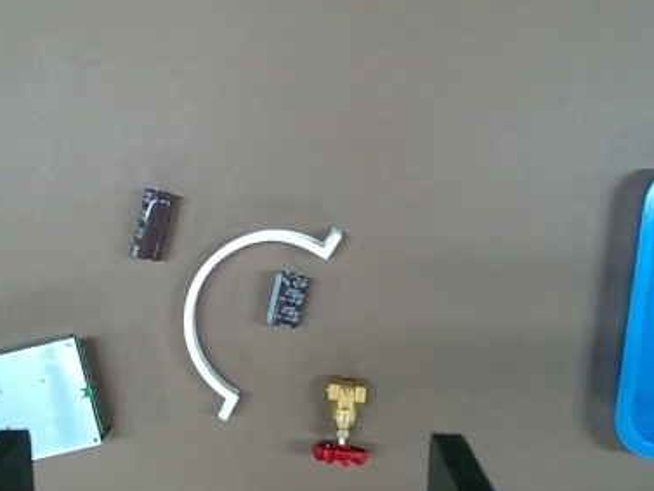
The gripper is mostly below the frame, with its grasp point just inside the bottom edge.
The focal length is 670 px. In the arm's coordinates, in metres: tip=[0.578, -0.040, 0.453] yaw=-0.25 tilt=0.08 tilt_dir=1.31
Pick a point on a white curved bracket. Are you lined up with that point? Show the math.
White curved bracket: pixel (276, 235)
Where the gripper would land: (262, 280)
Offset right in the image ~ 0.014 m
Offset up in the image ~ 0.043 m
Image right, in the arm's axes = (cos(yaw), sin(yaw)) = (cos(-0.25), sin(-0.25)) = (0.969, -0.247)
Image up, in the arm's axes = (-sin(yaw), cos(yaw)) = (0.247, 0.969)
Move = offset right * image right + offset up * image up = 0.014 * (0.969, -0.247) + 0.043 * (0.247, 0.969) = (0.024, 0.038) m
Goal = tip + move = (0.578, -0.040) + (0.024, 0.038) = (0.602, -0.002) m
Length of the move = sqrt(0.024**2 + 0.038**2) = 0.045 m
Lined up (within 0.02 m)? 0.045 >= 0.02, so no
